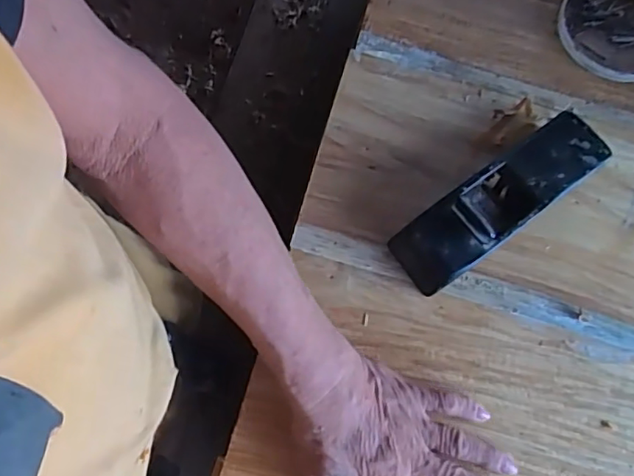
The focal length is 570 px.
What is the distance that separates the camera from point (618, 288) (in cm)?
53.0

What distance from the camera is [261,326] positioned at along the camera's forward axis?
395 mm

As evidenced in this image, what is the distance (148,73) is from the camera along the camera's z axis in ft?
1.100

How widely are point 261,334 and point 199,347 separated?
864 mm

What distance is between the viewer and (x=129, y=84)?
313 millimetres

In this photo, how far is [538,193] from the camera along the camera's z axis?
0.507 m

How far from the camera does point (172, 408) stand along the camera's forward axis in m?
1.210

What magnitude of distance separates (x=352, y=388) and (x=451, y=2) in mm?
411

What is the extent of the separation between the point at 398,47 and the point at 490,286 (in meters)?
0.253

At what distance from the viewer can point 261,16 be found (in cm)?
156.0

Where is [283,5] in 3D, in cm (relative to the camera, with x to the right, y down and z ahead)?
(-9.6, -64.4, 158.4)

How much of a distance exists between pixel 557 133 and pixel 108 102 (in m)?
0.403

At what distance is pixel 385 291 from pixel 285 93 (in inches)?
43.83

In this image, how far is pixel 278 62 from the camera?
1.542m

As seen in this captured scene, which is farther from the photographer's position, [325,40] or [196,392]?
[325,40]

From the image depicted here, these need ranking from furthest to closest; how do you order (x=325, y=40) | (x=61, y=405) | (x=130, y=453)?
(x=325, y=40) > (x=130, y=453) > (x=61, y=405)

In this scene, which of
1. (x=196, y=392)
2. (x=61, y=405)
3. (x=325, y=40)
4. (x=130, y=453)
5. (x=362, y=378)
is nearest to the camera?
(x=61, y=405)

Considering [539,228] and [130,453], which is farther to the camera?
[539,228]

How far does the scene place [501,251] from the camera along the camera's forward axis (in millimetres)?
527

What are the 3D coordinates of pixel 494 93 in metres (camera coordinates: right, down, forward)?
(0.173, -0.141, 0.577)

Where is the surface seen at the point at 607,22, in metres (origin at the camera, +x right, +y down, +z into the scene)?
(0.295, -0.219, 0.609)

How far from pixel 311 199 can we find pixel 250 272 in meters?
0.154

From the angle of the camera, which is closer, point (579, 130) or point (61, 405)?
point (61, 405)
